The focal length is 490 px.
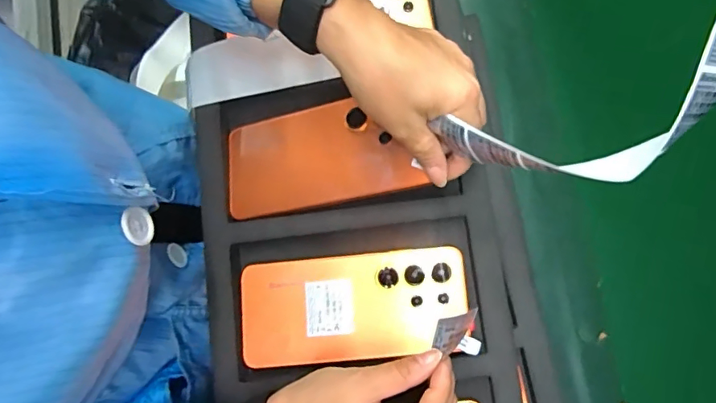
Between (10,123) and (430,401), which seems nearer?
(10,123)

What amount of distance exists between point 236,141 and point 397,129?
0.547 feet

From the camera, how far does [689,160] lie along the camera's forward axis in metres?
0.46

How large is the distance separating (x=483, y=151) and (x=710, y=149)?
1.081ft

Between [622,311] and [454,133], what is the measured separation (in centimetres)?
33.2

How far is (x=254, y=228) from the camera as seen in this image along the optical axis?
384mm

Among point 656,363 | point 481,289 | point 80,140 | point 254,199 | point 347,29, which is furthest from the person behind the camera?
point 656,363

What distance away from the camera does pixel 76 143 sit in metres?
0.23

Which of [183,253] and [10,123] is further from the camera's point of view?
[183,253]

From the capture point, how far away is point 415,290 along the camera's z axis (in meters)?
0.37

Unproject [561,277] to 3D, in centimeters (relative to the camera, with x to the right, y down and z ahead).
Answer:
(21.5, 8.1, 50.2)

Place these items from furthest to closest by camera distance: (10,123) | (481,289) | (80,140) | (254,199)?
(254,199)
(481,289)
(80,140)
(10,123)

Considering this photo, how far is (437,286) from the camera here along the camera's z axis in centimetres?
36.8

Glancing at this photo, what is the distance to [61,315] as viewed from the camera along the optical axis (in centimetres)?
22.5

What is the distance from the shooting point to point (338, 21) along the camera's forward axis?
0.26 m

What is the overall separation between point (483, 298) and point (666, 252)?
26.5cm

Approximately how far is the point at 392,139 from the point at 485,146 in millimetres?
93

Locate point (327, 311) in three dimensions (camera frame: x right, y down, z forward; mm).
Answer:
(-22, 83, 374)

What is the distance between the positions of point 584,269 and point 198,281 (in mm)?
376

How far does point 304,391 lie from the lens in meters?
0.31

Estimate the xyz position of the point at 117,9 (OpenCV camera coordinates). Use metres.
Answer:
(-0.363, -0.292, 0.782)

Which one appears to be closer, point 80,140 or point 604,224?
point 80,140

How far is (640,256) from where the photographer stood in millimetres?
486
